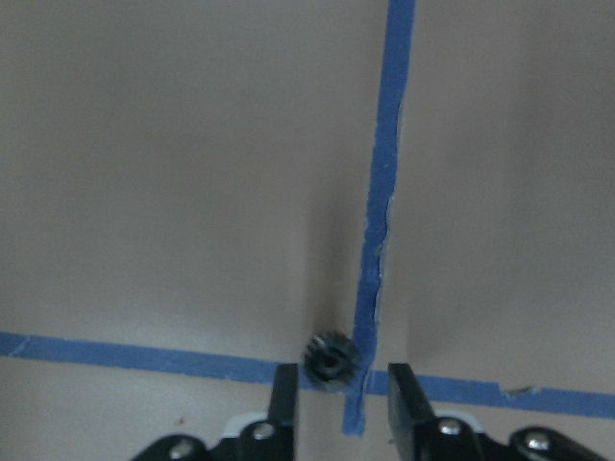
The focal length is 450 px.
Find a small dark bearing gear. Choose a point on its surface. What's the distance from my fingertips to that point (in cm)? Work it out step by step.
Where the fingertips would meet: pixel (342, 392), depth ~ 16.0 cm
Small dark bearing gear: pixel (332, 355), depth ~ 17.1 cm
Forward = object depth - fingertip depth = 17.1 - 16.0 = 1.1 cm
Right of the fingertips ~ -0.3 cm
Down from the fingertips ~ -1.0 cm
Total distance = sqrt(forward**2 + right**2 + down**2) = sqrt(1.1**2 + (-0.3)**2 + (-1.0)**2) = 1.5 cm
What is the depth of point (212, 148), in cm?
17.2
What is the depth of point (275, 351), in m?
0.179
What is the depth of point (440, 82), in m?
0.167
